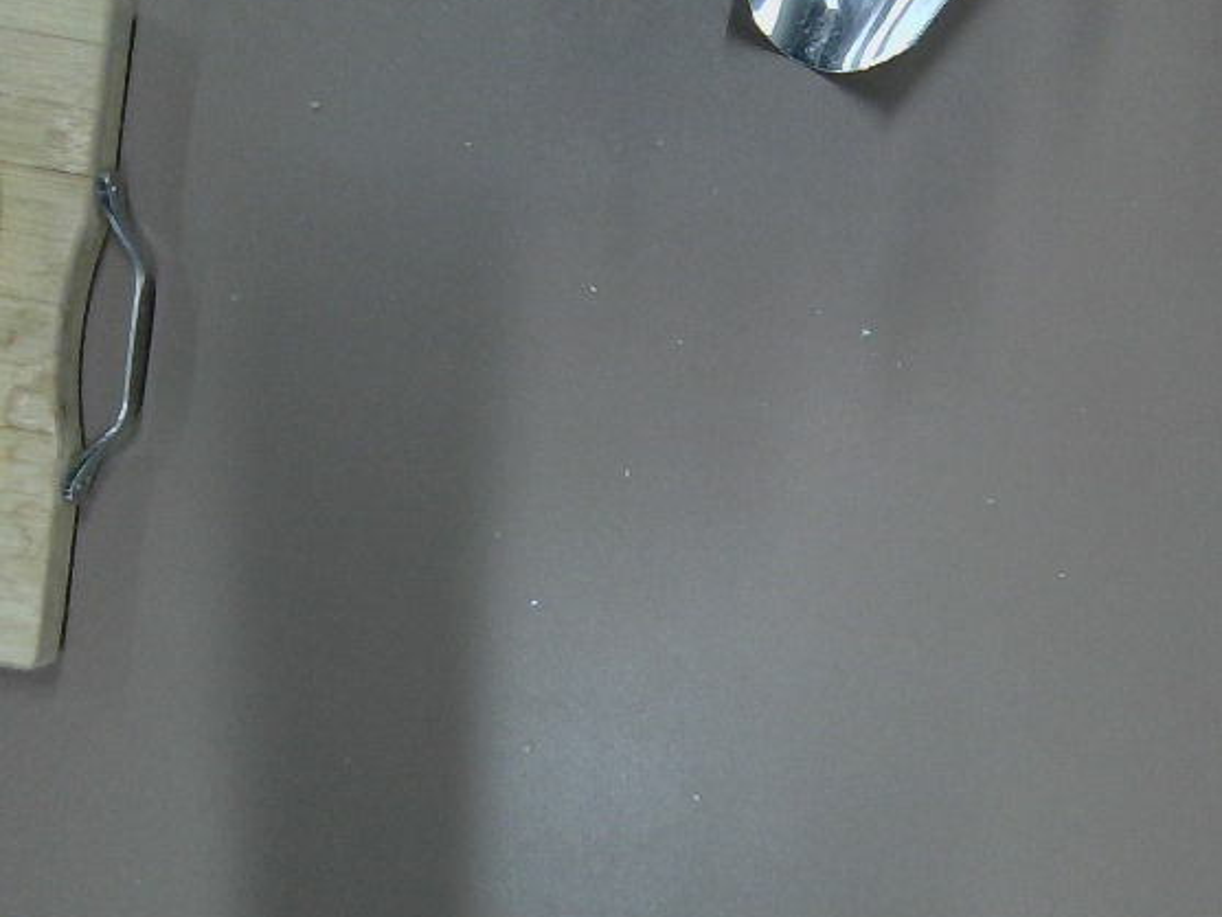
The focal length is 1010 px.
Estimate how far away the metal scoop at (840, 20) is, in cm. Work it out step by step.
Real size ≈ 6.5 cm
Edge pixels: (751, 20), (935, 20)
Size in pixels = 935 − 751 = 184 px
Distance = focal length × real size ÷ size in pixels = 1010 × 6.5 ÷ 184 = 35.7 cm
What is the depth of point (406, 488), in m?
0.376
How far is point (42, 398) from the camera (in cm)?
35.0
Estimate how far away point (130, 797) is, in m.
0.379
